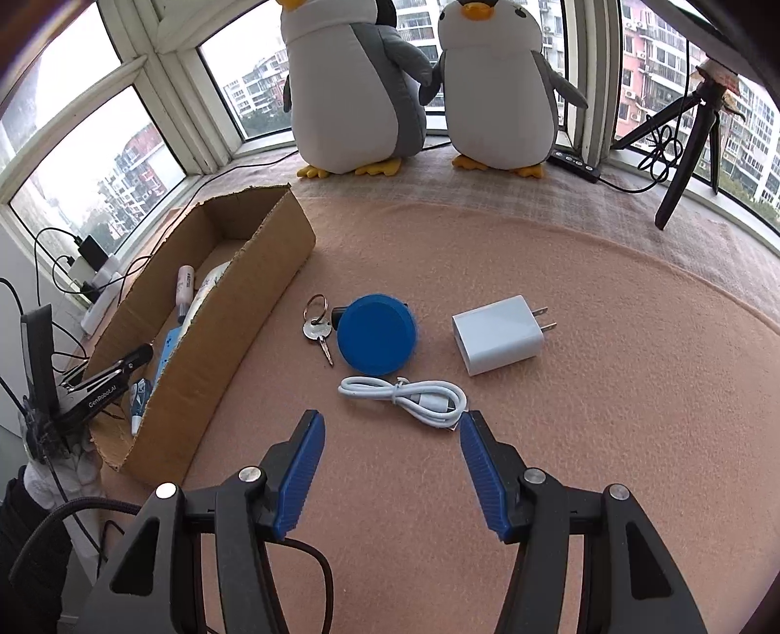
how wide the blue disc near (x=378, y=331) is?
=> About 0.048 m.
Out of the white charger block near (x=502, y=333) and the key near (x=315, y=331), which one is the farther away?
=> The key.
Any idea how far the white charger block near (x=502, y=333) is from the key near (x=315, y=331)?
=> About 0.128 m.
